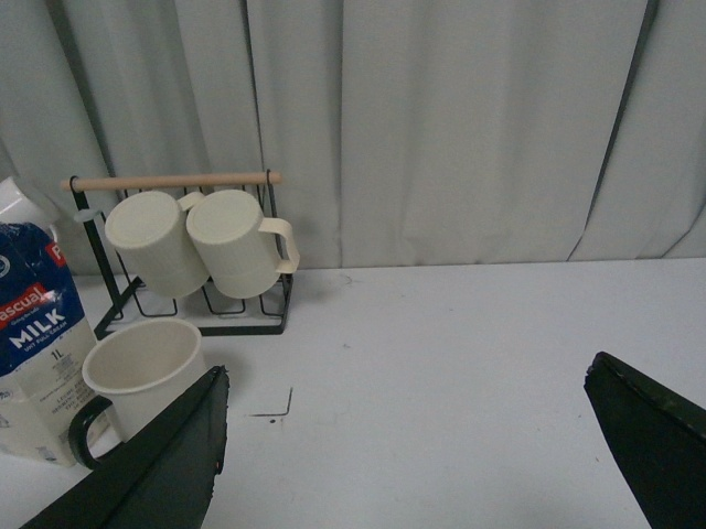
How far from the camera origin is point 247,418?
41.6 cm

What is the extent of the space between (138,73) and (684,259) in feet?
2.539

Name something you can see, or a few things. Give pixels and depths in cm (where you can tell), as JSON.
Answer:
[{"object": "cup", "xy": [141, 378]}, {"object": "milk", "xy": [41, 332], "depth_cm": 32.2}]

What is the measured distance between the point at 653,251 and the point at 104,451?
735mm

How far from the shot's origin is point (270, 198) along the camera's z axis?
0.495 metres

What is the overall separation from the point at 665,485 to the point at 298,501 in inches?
12.57

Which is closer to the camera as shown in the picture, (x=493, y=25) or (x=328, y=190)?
(x=493, y=25)

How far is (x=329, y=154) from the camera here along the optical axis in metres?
0.535

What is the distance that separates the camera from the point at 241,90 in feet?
1.578

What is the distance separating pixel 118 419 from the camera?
349 millimetres

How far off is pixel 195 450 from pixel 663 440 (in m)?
0.085

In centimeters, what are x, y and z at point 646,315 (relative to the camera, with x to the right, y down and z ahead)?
(36.2, 5.7, 53.7)

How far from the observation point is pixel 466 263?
2.129 ft

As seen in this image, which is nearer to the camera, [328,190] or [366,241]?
[328,190]

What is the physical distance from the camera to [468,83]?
48.8 centimetres

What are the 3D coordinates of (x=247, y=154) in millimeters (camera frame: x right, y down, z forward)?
(-127, -139, 527)

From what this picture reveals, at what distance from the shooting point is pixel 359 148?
1.729 feet
